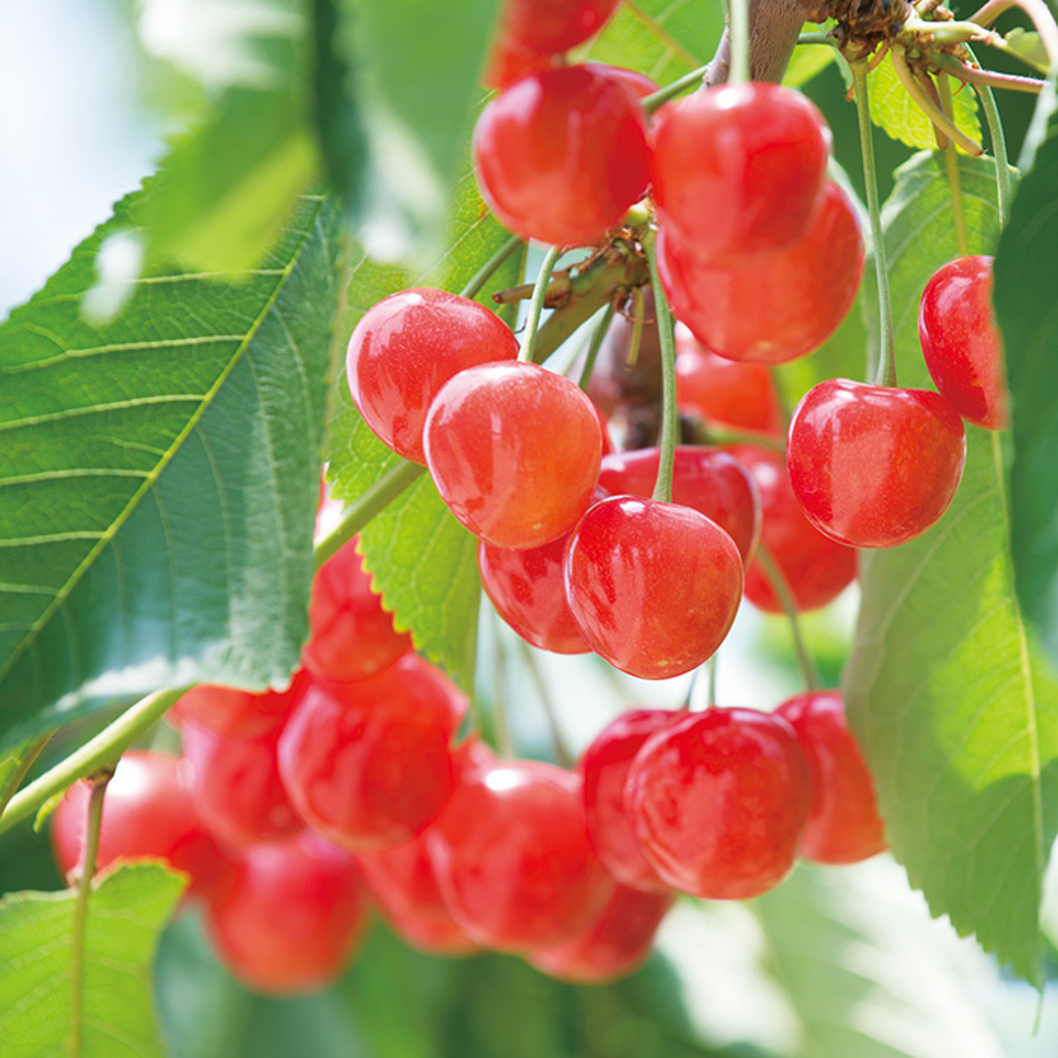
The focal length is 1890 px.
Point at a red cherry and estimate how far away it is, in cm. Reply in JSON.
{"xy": [770, 289], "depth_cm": 20.2}
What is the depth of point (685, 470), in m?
0.265
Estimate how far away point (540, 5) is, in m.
0.188
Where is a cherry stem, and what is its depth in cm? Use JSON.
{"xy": [874, 230], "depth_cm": 23.6}
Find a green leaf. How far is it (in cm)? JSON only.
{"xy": [910, 115], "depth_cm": 27.4}
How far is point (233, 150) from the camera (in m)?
0.167
